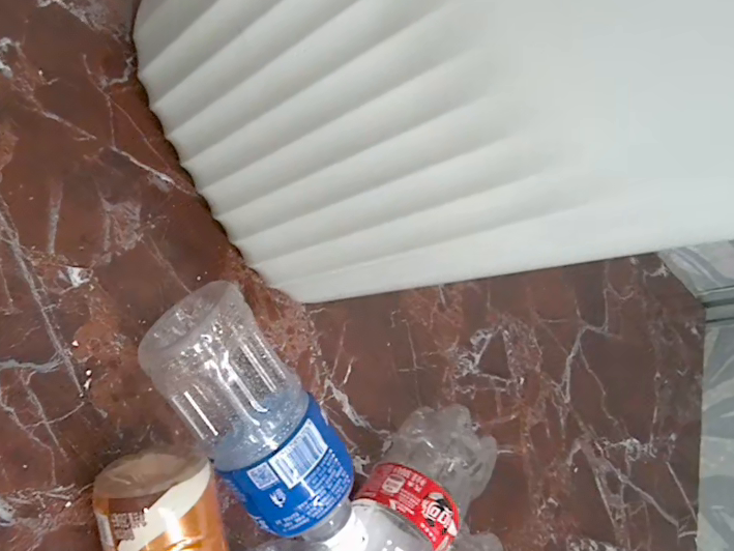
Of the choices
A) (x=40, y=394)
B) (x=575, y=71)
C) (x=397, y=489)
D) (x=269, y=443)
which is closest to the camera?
(x=575, y=71)

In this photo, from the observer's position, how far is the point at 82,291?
337 mm

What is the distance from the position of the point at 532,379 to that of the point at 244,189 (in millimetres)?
370

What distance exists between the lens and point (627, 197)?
0.894 feet

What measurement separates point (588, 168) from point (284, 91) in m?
0.129

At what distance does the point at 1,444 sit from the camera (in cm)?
29.1

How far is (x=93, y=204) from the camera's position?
35.2 centimetres

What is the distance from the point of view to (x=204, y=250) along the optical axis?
1.322 ft

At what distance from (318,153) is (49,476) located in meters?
0.192

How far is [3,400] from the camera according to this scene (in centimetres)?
29.5

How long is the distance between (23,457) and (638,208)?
0.271 meters

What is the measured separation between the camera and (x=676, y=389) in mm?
861

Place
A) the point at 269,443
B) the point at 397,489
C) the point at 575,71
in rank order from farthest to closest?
the point at 397,489
the point at 269,443
the point at 575,71

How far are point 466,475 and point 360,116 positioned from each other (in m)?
0.237

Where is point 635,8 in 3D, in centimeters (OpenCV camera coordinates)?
(7.2, -7.0, 23.2)

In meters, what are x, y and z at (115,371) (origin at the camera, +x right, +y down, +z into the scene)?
(-0.132, 0.047, 0.344)

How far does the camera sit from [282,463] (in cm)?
34.3

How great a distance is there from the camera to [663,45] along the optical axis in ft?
0.768

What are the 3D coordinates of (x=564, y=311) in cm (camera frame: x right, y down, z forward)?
(17.2, 3.5, 71.0)

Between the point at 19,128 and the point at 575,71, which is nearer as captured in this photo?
the point at 575,71

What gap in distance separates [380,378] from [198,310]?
19.1cm

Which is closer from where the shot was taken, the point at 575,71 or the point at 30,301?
the point at 575,71

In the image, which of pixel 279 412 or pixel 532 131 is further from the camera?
pixel 279 412
